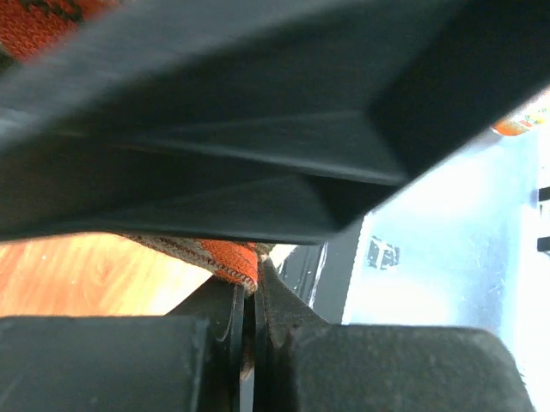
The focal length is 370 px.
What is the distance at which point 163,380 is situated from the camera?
30 millimetres

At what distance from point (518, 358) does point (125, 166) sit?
78.0cm

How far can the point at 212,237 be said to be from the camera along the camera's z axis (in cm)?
7.2

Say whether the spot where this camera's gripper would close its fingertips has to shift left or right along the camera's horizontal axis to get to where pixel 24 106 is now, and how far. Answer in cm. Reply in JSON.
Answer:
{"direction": "left", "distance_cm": 1.6}

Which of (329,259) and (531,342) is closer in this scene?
(329,259)

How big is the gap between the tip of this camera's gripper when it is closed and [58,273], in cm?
32.3

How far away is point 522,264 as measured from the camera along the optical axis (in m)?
0.707

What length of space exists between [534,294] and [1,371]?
850mm

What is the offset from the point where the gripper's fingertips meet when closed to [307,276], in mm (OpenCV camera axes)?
(53, 76, 358)

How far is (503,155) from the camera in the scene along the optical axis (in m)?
0.760

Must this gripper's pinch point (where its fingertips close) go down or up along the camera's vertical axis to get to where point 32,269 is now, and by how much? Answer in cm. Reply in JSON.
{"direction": "down", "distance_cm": 4.7}

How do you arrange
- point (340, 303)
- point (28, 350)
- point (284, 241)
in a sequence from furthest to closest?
point (340, 303) > point (284, 241) > point (28, 350)

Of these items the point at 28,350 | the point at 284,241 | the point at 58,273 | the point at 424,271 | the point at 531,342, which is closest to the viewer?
the point at 28,350

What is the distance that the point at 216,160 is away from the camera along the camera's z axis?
57mm

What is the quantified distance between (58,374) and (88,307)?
1.344 feet

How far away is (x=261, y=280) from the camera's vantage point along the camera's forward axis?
0.346 feet

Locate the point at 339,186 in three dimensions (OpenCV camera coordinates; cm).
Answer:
(1.4, -0.4, 8.0)

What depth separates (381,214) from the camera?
23.10 inches

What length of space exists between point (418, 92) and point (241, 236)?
0.040 m

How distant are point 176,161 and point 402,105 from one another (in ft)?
0.125

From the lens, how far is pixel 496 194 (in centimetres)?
72.3

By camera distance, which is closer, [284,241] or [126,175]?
[126,175]

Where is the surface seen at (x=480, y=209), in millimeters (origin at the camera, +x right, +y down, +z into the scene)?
(371, 7, 693)

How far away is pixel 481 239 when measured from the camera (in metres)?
0.675

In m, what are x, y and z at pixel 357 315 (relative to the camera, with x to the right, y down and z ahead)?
(0.114, 0.153, 0.525)

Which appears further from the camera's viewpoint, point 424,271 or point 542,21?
point 424,271

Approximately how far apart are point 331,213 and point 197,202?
0.031 m
